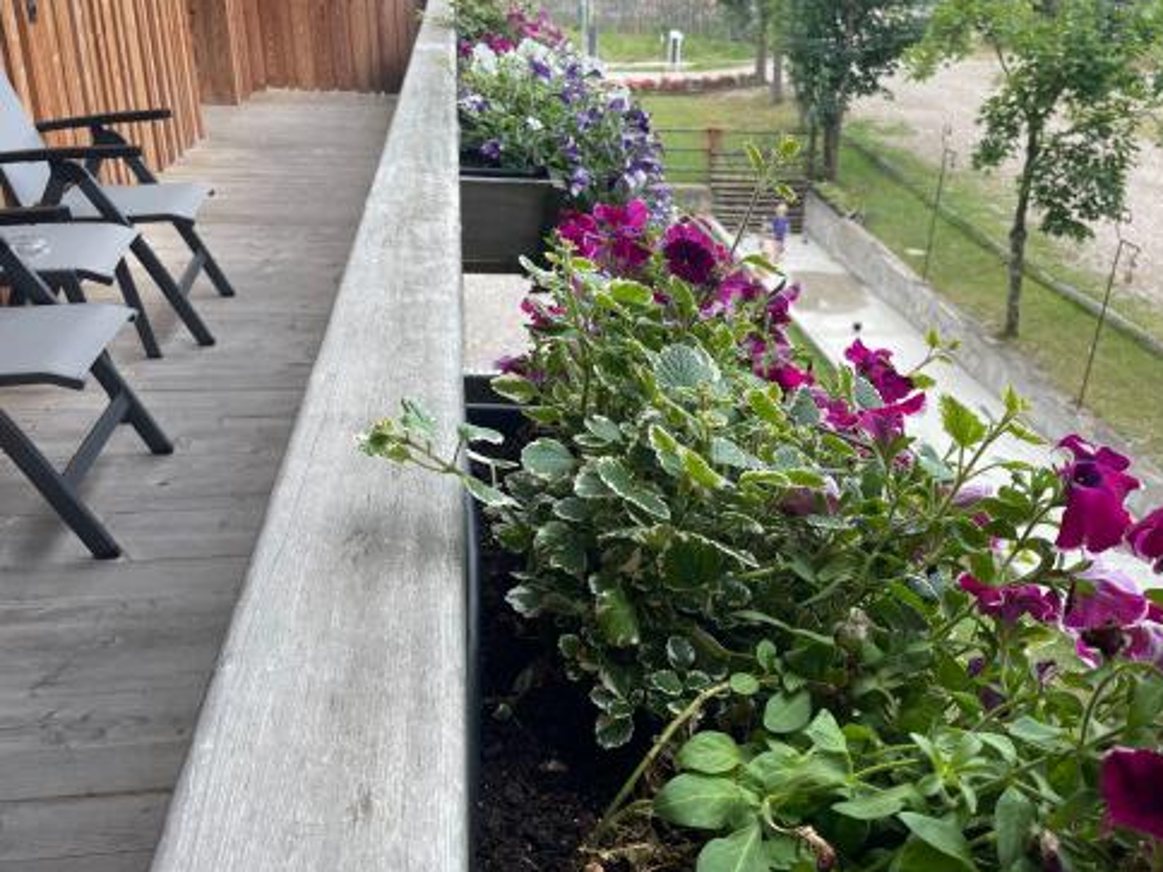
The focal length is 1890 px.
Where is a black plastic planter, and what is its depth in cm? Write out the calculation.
Location: (505, 217)
Edges: (474, 272), (529, 174)
Size in pixels = sqrt((529 - 474)^2 + (272 - 174)^2) = 112 px
Physical size: about 22.0 cm
Distance from the camera = focal length * physical size / size in pixels = 1890 * 22.0 / 112 = 371.2 cm
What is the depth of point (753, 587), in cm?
292.1
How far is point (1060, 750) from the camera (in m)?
2.797
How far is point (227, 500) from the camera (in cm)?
352.0
